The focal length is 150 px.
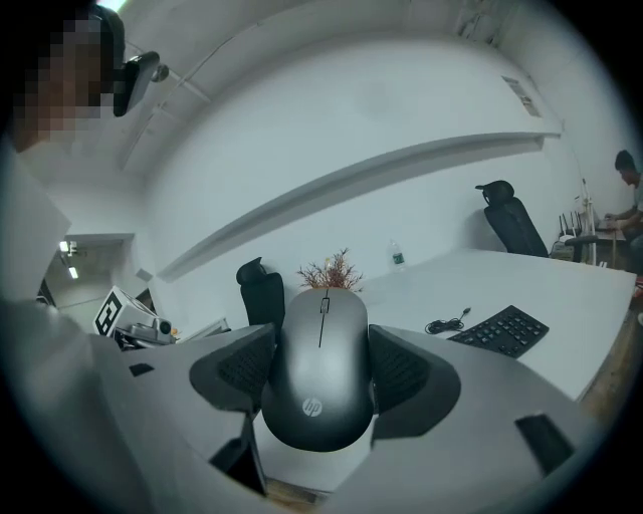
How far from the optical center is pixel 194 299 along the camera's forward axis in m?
1.438

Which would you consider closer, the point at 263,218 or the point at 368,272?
the point at 368,272

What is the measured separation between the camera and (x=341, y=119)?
80.8 cm

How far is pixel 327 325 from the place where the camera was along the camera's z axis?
9.3 centimetres

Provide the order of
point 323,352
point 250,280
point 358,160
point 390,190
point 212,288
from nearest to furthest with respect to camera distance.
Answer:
point 323,352
point 358,160
point 390,190
point 250,280
point 212,288

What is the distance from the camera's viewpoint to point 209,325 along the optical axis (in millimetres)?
1193

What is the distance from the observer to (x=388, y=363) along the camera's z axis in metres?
0.067

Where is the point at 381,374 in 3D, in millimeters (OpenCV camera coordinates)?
(34, 70, 72)

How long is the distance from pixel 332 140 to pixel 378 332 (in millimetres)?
1085

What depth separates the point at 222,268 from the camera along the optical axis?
1.281 meters

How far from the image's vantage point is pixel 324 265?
1.071m

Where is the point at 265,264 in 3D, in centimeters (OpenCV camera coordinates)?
(-44.9, 7.7, 117.1)

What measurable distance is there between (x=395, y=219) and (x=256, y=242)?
104.7 cm

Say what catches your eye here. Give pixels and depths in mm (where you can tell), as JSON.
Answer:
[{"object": "grey mouse", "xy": [323, 366], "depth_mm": 74}, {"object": "keyboard", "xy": [502, 330]}]

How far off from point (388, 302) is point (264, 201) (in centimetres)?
94.9

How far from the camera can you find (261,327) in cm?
8.3

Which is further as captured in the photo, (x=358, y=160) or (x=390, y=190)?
(x=390, y=190)

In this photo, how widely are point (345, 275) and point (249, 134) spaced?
4.237 ft
